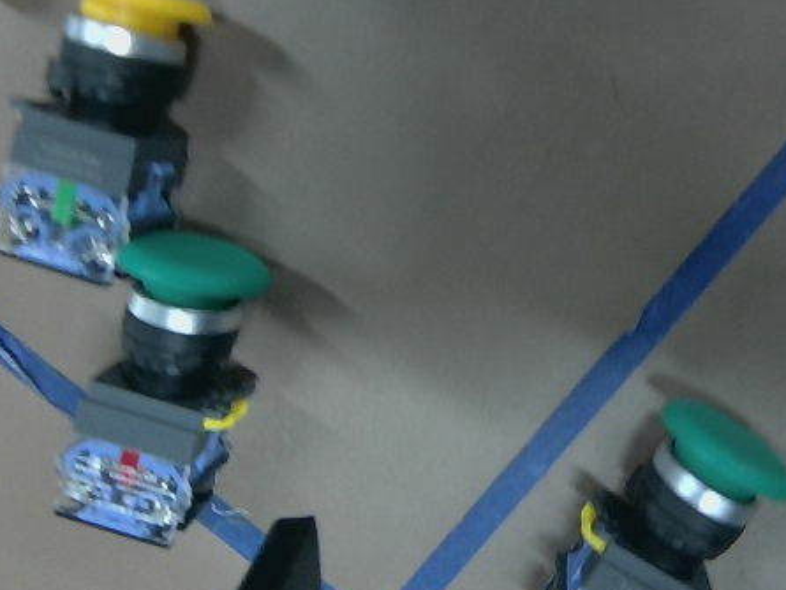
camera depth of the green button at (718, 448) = 199 mm
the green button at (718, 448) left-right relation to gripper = Right
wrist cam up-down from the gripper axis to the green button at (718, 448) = 2 mm up
